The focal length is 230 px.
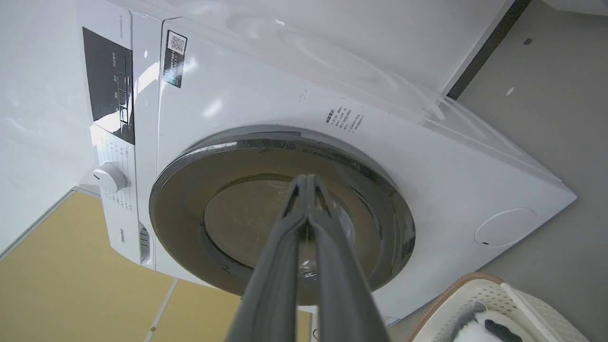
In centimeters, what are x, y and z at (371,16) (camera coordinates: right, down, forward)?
(19.6, -43.9, 66.7)

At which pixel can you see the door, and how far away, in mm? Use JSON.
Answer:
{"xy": [190, 194], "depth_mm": 398}

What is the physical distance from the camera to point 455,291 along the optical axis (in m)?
0.429

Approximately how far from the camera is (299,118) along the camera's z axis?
0.321 m

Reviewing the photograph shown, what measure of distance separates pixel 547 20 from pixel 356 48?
479mm

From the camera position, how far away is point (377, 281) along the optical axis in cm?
47.8

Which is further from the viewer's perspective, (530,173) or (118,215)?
(118,215)

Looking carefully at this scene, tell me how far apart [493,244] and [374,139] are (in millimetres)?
371

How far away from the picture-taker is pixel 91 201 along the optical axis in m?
1.123

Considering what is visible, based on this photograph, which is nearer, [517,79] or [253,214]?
[253,214]

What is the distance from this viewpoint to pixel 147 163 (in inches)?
15.56

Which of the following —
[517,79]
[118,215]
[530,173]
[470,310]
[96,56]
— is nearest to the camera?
[96,56]

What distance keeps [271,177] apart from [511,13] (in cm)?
83.2

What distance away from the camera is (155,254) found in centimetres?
55.8

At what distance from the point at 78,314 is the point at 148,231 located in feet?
2.340

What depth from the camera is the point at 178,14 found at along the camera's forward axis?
308 mm

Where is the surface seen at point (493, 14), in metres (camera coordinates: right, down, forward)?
(0.545, -0.438, 0.640)

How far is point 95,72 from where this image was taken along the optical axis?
12.63 inches
